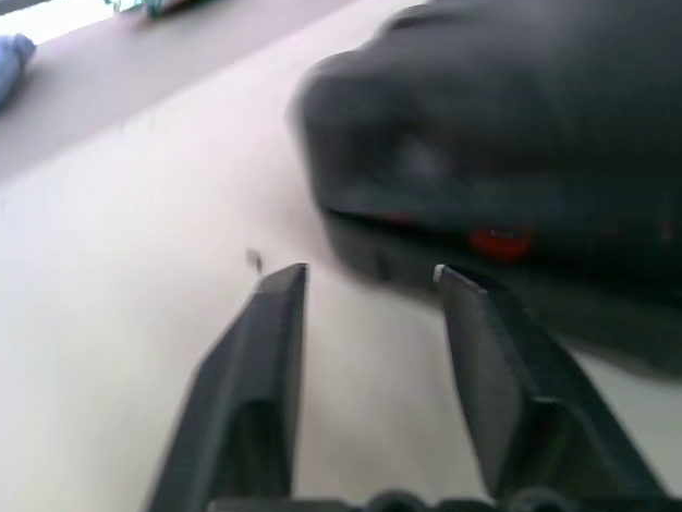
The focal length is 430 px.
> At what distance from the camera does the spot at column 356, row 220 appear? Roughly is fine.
Roughly 12 cm.
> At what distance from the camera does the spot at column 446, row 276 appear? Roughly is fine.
Roughly 11 cm.
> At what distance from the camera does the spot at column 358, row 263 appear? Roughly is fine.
Roughly 14 cm.
